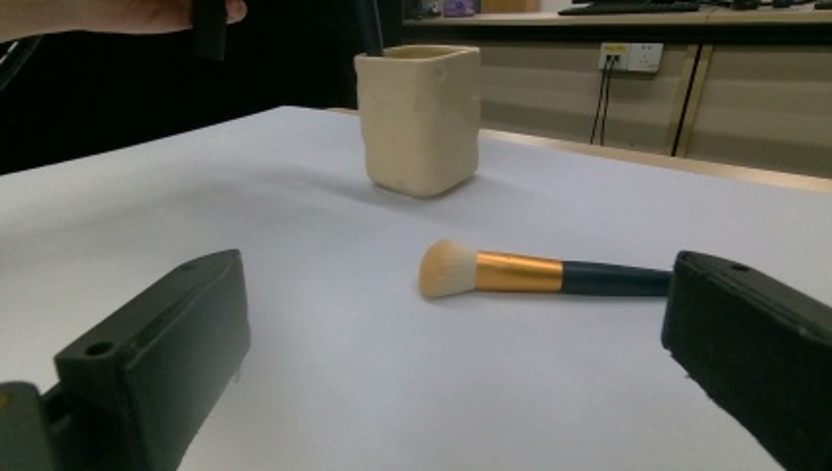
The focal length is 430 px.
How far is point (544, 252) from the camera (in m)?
0.274
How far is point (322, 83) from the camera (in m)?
1.338
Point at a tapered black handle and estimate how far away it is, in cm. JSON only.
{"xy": [591, 279], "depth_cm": 22.8}
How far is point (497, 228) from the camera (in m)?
0.303
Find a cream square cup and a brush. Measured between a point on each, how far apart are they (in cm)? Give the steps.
Cream square cup: pixel (416, 83), depth ≈ 30.0 cm
Brush: pixel (458, 269), depth ≈ 23.1 cm
Offset in the image plane ≈ 12.7 cm
Depth offset = 30.0 - 23.1 = 6.9 cm
Distance = √(offset in the image plane² + depth offset²) = √(12.7² + 6.9²) = 14.5 cm
